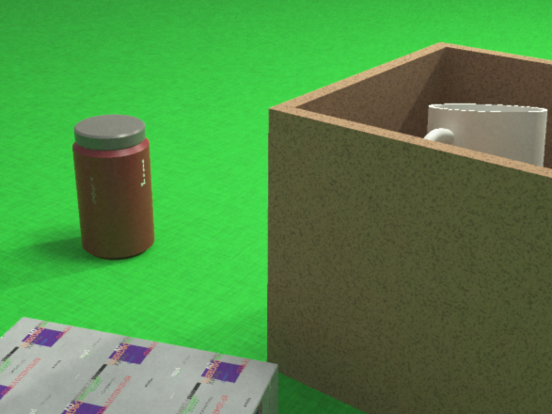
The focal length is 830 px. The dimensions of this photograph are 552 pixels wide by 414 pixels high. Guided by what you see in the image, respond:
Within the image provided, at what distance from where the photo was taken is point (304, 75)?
4.866ft

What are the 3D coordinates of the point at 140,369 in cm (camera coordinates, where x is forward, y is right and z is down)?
(58.4, -9.5, 11.4)

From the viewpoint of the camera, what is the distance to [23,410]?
541 mm

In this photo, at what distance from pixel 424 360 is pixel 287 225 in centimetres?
13.8

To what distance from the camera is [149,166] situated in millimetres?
830

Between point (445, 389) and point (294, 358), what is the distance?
131 millimetres

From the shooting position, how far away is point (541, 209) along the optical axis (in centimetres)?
48.5

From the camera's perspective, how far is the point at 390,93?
69.9 cm

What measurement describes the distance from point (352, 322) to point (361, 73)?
0.204 metres

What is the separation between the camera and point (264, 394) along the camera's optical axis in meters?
0.565

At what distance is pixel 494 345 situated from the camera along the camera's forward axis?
21.10 inches

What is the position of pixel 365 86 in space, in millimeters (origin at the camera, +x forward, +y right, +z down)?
(662, 71, -96)

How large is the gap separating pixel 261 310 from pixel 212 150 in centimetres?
42.3

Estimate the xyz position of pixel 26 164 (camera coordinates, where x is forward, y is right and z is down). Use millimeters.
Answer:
(1082, -325, -56)

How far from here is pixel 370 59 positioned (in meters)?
1.590

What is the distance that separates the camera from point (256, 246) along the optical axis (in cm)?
87.4

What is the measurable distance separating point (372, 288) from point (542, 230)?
0.445 feet
